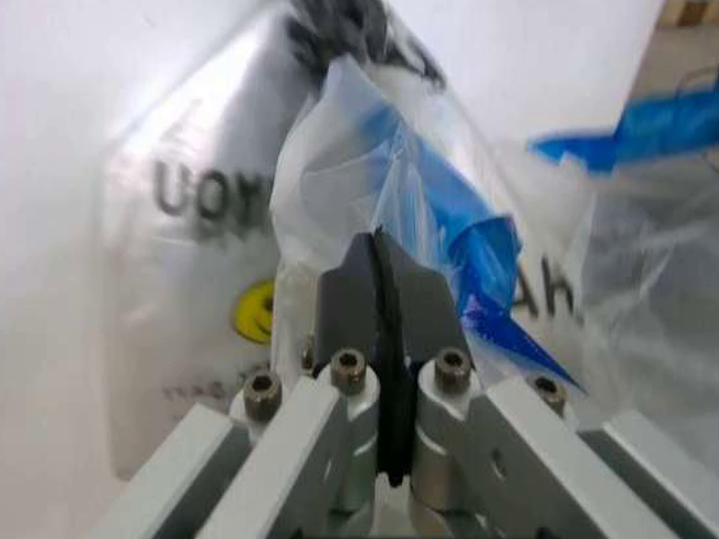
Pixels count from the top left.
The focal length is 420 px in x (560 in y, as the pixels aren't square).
Estimate the camera's range to the spot at (26, 296).
It's 321 mm away.
Next, the distance between the spot at (244, 346) and the spot at (9, 332).
The distance is about 186 mm.
Find the real distance, not the image one, between the spot at (26, 296) and the spot at (31, 398).
Approximately 82 mm.
How far into the scene is the spot at (9, 332), counting from the camera?
Roughly 325 mm.
Check: the spot at (264, 345) nearer than 200 mm to camera? Reply YES or NO.
NO
The spot at (31, 398) is how far from the camera?
Its depth is about 358 mm.
What is the Euclidean distance between the spot at (41, 229) and the spot at (38, 157)?
That's roughly 43 mm.
Is the spot at (244, 346) or the spot at (38, 157) the nearer one?
The spot at (38, 157) is nearer.
